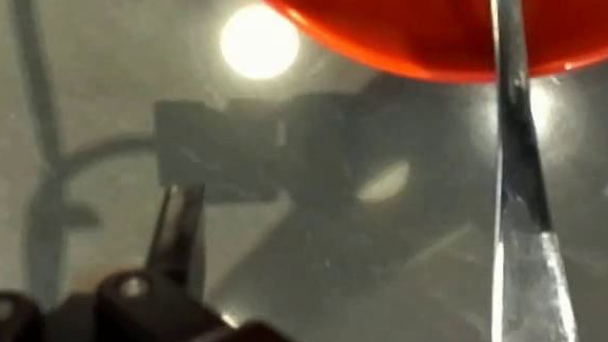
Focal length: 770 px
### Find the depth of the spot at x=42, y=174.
236 mm

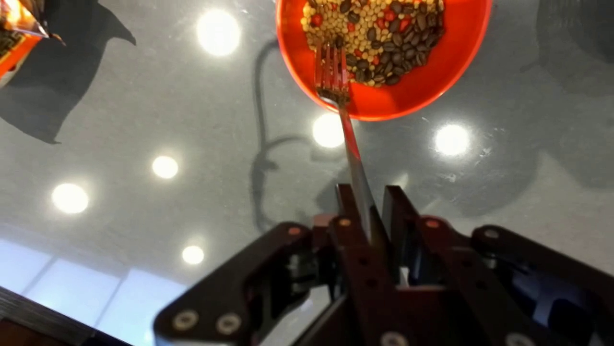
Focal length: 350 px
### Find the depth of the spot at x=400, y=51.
273 mm

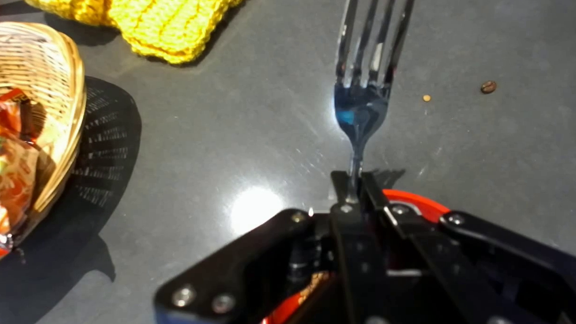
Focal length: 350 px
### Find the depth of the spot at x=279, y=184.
268 mm

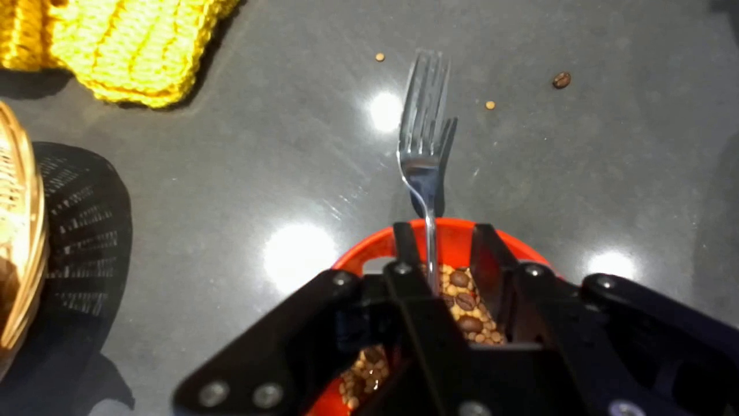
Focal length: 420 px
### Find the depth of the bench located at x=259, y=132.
273 mm

